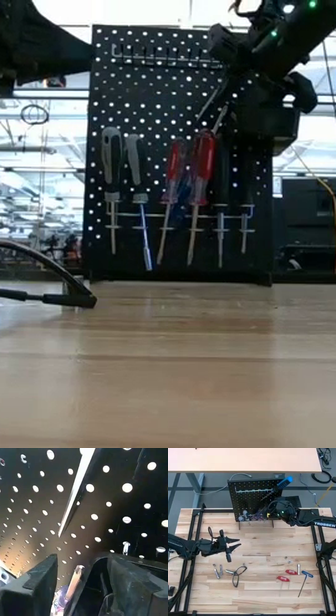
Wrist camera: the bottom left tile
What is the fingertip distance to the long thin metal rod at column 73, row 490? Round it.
5 cm away.
